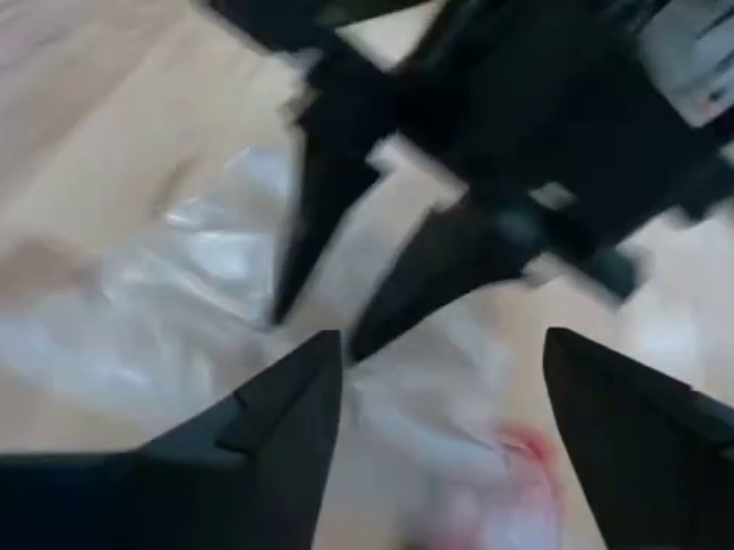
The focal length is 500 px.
**depth of the surface at x=334, y=126
In cm, please.**
About 14.0 centimetres.

**How far apart, point to point, are the surface at x=591, y=468 and the surface at x=552, y=306 in cm?**
About 22.5 centimetres.

**Estimate the distance between the camera and the surface at x=552, y=306. In cm, please.**
About 29.6 centimetres.

**How far away from the viewer does the surface at x=288, y=482 sit in cm?**
About 7.4 centimetres.

